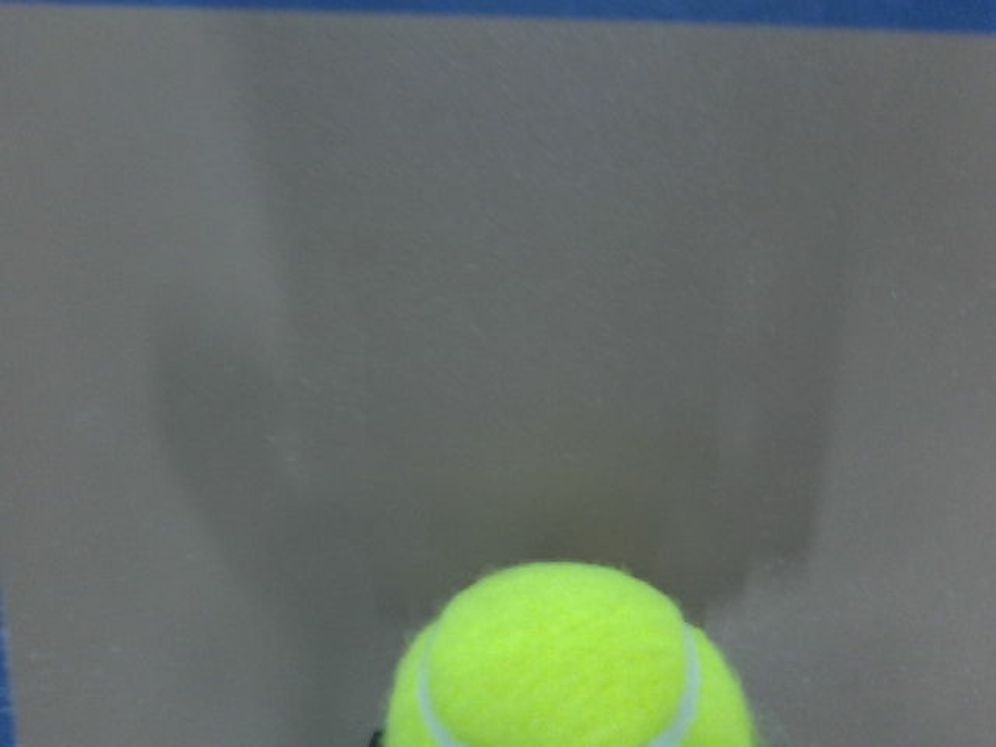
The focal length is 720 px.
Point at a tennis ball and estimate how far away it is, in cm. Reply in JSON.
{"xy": [551, 654], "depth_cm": 12.9}
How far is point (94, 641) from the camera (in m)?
0.176
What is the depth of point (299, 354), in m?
0.159
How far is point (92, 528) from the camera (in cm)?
16.9
